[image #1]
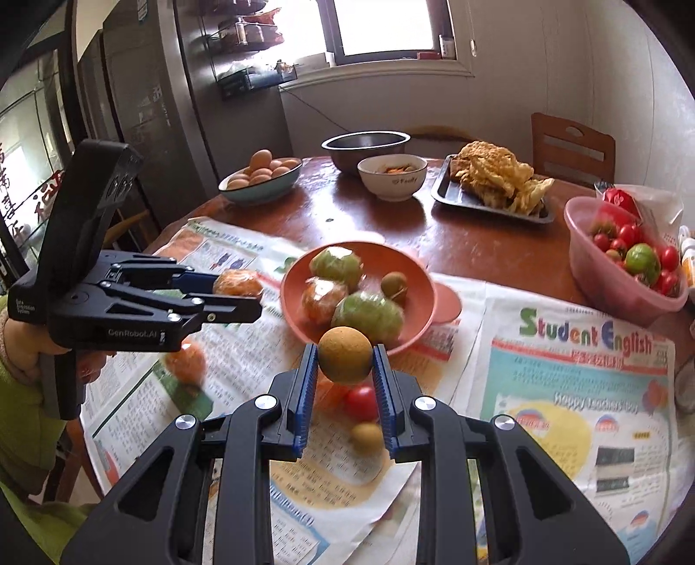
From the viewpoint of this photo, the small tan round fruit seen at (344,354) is four inches away.
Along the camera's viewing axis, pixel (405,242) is thirteen inches out.
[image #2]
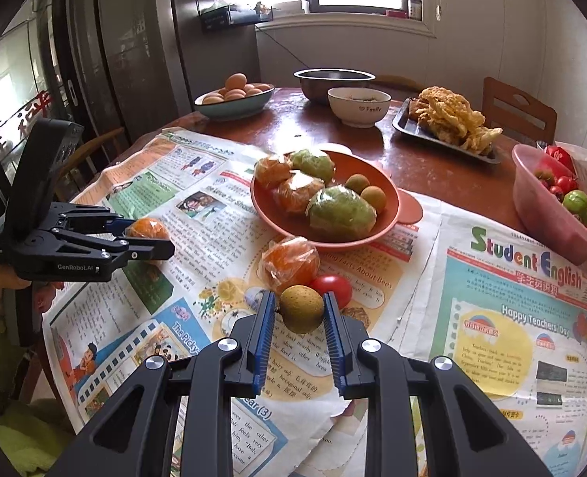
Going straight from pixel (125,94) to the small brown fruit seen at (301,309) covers forty-nine inches.
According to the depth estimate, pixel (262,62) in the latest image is forty-two inches from the camera.
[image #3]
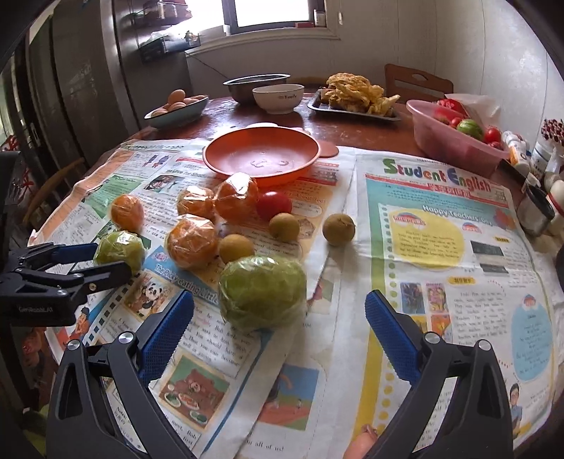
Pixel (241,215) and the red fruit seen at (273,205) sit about one inch from each other.
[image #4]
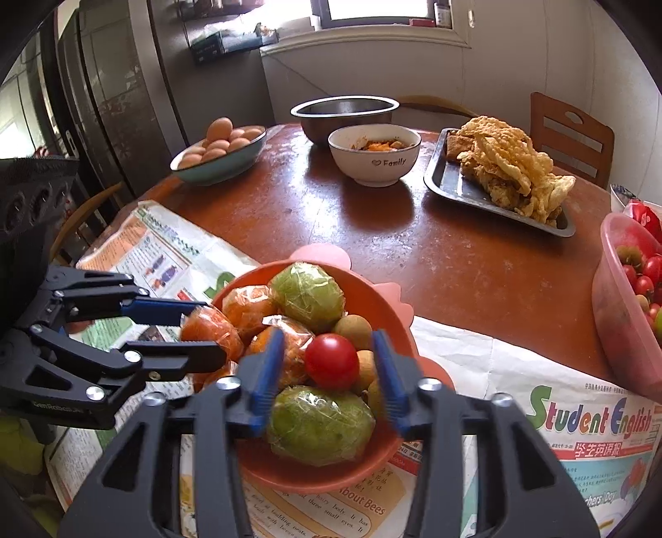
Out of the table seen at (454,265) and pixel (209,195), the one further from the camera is pixel (209,195).
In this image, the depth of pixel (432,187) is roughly ten inches.
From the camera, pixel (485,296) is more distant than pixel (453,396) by four inches.
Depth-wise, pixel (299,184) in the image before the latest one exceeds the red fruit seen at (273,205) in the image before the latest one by two inches.
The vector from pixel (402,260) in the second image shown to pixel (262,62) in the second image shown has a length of fifty-three inches.
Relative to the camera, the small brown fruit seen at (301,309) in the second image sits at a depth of four inches.
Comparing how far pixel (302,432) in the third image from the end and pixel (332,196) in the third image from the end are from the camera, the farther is pixel (332,196) in the third image from the end.
